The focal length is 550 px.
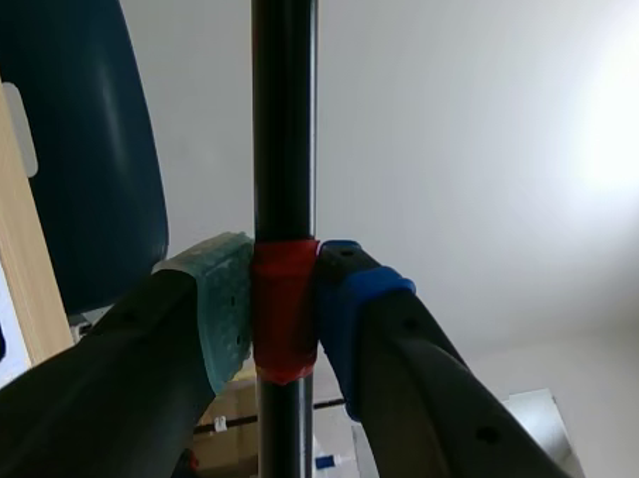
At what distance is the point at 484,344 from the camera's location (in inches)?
99.22

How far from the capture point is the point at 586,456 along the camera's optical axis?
7.683ft

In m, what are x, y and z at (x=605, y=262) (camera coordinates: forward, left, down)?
(2.142, -1.136, 0.095)

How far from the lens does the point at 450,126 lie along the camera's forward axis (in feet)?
5.03

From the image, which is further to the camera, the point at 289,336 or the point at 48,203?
the point at 48,203

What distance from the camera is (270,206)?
11.7 cm

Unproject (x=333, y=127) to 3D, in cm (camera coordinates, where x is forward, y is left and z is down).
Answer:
(148.8, -3.9, -30.0)

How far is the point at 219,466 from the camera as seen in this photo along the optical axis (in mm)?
2373

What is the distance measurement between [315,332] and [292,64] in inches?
2.23

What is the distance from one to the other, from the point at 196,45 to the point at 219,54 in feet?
0.17

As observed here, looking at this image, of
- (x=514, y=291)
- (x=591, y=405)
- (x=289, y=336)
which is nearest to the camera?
(x=289, y=336)

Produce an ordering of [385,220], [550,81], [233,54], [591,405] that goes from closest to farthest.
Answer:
[233,54], [550,81], [385,220], [591,405]

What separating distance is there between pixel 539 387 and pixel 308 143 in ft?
8.85

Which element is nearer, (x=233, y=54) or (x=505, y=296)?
(x=233, y=54)

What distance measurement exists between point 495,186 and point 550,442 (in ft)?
4.37

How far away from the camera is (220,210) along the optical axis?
165.2cm

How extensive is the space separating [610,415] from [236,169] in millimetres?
2029

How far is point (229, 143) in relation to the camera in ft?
4.83

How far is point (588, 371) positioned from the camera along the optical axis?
252.6cm

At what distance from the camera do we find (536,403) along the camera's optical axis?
2.47 metres

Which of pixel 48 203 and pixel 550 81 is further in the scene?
pixel 550 81

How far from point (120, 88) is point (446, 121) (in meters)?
1.05

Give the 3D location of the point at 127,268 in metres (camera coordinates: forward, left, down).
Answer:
(0.668, 0.229, 0.035)
